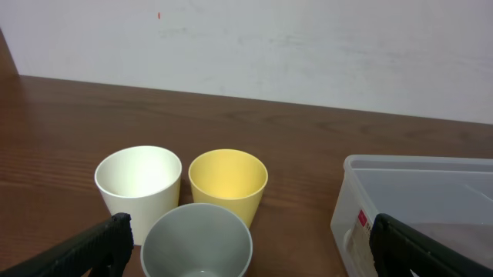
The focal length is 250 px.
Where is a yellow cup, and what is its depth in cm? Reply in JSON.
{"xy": [226, 172], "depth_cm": 28.9}
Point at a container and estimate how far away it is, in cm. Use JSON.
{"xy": [430, 191], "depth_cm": 29.3}
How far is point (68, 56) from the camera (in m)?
0.551
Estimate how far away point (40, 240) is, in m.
0.254
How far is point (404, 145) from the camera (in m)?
0.495
